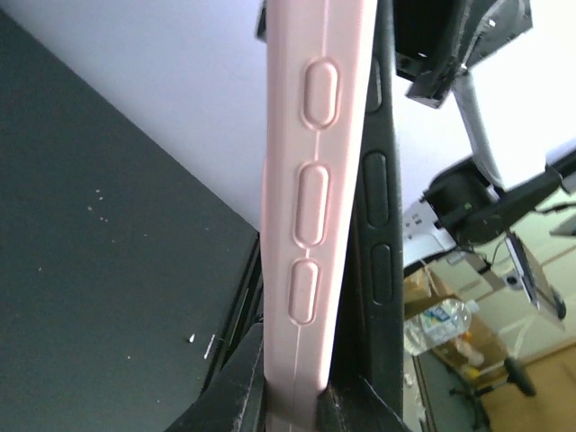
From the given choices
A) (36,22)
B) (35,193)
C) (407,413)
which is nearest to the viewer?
(35,193)

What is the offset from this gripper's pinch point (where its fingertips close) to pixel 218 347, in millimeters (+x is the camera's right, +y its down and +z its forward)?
(-104, 156, 419)

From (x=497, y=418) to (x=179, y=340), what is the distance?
3466 mm

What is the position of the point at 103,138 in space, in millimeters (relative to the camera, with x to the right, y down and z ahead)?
(-322, -140, 609)

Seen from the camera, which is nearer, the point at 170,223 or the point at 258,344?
the point at 258,344

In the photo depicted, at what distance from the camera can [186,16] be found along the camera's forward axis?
64.3 cm

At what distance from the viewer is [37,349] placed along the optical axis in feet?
1.14

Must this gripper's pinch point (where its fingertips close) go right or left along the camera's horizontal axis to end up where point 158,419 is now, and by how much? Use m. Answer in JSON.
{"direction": "left", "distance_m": 0.147}

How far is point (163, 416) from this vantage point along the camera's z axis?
39.8 centimetres

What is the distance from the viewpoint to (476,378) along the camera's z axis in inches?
129.41

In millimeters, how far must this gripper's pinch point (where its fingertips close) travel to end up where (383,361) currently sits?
38

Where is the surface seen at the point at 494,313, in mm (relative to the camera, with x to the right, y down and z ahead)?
(1779, 823, 3032)

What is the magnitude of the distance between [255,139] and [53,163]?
367mm

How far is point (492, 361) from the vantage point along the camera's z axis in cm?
324.2

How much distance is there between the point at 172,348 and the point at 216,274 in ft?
0.56

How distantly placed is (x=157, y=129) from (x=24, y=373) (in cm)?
52.3

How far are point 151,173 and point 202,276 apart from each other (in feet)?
0.72

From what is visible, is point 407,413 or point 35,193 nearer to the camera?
point 35,193

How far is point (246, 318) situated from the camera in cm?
59.7

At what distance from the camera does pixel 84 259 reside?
444 mm

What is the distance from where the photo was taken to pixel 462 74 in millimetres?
285

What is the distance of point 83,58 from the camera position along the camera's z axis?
2.224 feet

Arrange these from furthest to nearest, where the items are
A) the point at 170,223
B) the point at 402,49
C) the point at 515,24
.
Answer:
the point at 170,223 > the point at 515,24 > the point at 402,49

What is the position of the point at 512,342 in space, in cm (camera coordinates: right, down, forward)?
(200.9, 111.3, 314.1)

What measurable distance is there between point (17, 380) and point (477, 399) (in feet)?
12.14

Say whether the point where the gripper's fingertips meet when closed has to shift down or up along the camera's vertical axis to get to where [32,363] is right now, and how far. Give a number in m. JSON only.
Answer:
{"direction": "down", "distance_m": 0.107}

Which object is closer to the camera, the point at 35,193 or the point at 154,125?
the point at 35,193
